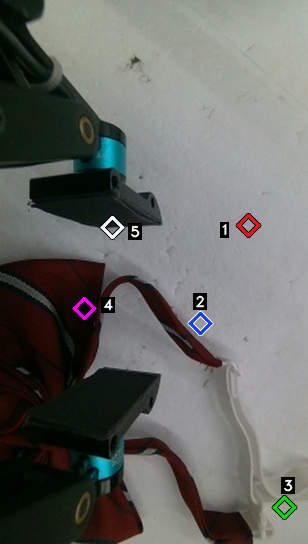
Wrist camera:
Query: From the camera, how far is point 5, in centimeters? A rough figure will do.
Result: 12 centimeters
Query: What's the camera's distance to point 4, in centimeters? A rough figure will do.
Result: 12 centimeters
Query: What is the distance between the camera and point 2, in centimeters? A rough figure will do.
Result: 13 centimeters
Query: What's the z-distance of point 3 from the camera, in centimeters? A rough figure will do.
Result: 15 centimeters
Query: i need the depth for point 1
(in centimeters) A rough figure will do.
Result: 14 centimeters
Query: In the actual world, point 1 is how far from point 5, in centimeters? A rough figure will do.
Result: 7 centimeters
